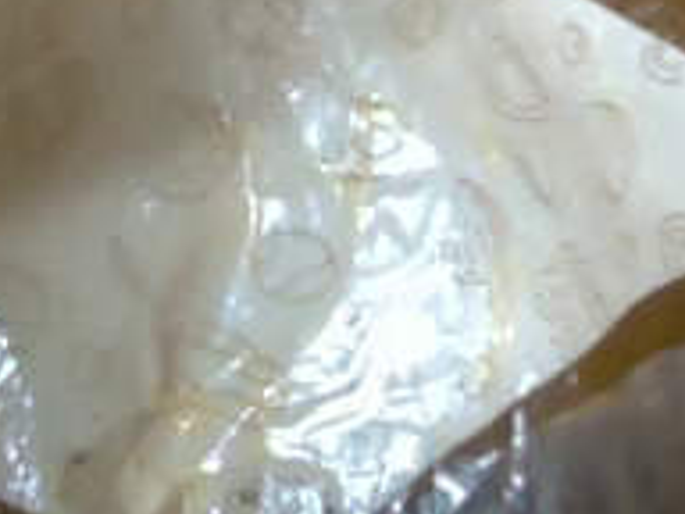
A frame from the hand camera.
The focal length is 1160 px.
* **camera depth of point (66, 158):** 3.6 in
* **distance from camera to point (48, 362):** 3.5 in
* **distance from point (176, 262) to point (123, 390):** 0.4 in
